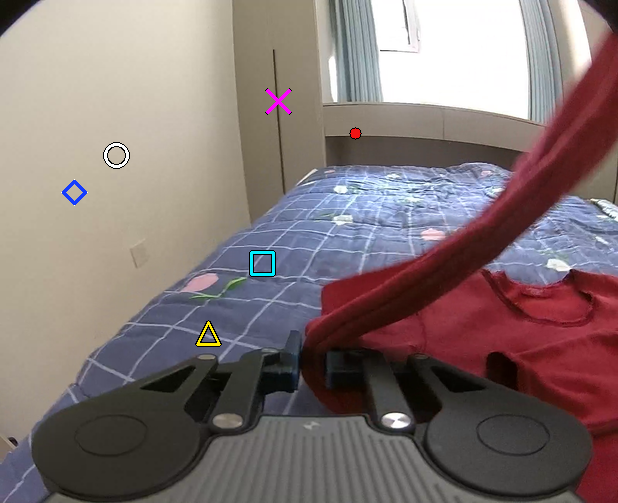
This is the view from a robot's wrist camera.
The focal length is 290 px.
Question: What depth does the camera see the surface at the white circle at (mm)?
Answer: It's about 839 mm away.

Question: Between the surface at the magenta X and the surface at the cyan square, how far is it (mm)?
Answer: approx 1518 mm

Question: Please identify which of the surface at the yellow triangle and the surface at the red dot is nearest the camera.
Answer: Going with the surface at the yellow triangle.

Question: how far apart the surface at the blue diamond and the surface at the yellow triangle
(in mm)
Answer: 896 mm or so.

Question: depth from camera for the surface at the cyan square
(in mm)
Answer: Estimated at 372 mm.

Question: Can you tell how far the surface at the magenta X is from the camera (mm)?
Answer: Estimated at 1509 mm.

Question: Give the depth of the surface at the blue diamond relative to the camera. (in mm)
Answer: That's 696 mm.

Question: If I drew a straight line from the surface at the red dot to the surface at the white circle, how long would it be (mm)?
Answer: 1253 mm

